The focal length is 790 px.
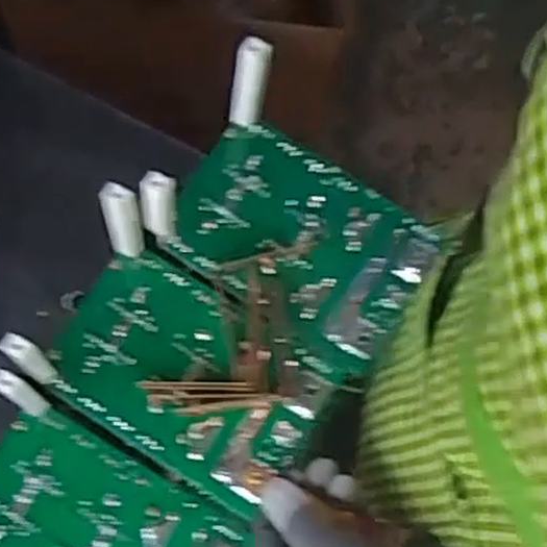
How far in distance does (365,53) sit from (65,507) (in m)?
1.238

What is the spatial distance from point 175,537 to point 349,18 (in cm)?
85.9

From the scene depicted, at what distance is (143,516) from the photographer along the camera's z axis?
472mm

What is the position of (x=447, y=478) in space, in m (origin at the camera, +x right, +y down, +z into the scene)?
(0.098, 0.117, 0.455)

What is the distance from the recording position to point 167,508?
474mm

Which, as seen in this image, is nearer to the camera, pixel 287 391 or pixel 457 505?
pixel 457 505

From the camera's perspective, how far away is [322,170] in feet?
1.803

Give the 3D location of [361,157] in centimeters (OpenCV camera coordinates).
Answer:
(15.4, -20.6, 150.4)

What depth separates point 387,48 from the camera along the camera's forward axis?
1552 millimetres

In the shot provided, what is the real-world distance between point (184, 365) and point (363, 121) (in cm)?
108.1

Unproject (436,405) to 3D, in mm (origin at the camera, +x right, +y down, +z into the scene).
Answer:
(93, 77, 467)

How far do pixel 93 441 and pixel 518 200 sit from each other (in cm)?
31.2

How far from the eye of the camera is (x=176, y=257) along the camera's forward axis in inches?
20.59

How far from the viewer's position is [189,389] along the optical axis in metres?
0.485

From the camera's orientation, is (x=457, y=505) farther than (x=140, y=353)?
No

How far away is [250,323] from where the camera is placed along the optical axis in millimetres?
513

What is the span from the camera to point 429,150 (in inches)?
60.09

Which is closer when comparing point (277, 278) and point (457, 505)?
point (457, 505)

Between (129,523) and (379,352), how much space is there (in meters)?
0.195

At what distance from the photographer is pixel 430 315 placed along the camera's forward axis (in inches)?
19.20

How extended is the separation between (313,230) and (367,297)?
57mm
